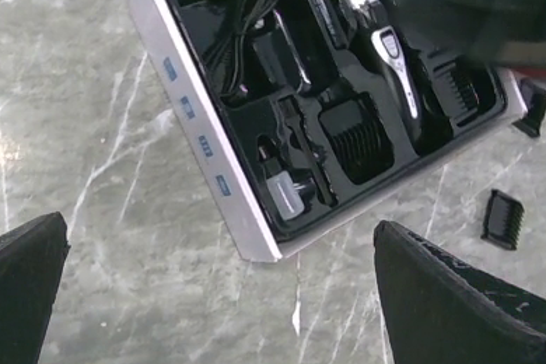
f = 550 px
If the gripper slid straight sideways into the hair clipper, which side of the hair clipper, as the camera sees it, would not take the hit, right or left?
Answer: right
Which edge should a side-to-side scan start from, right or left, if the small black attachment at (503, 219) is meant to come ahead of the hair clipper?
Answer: right
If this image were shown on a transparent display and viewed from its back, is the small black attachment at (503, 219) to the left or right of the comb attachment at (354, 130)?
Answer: left
